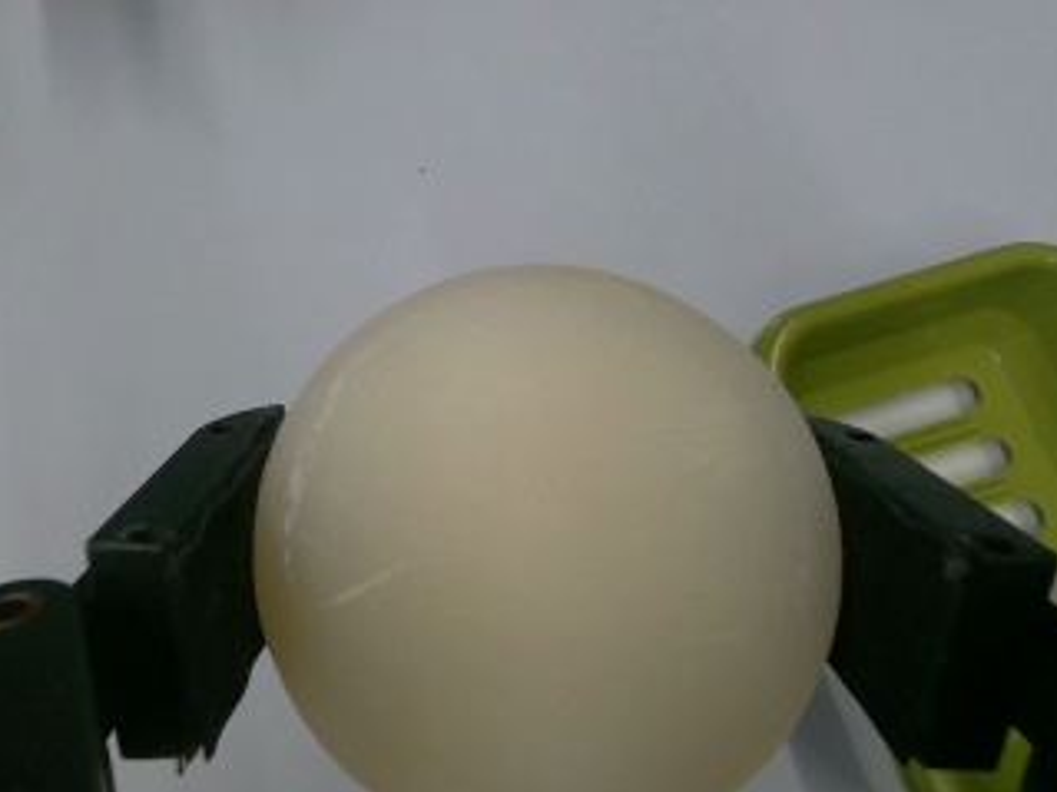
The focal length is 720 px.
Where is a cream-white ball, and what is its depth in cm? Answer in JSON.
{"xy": [548, 558], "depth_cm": 7.0}
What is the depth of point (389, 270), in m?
0.223
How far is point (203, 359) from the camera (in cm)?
21.9
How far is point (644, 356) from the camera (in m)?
0.076
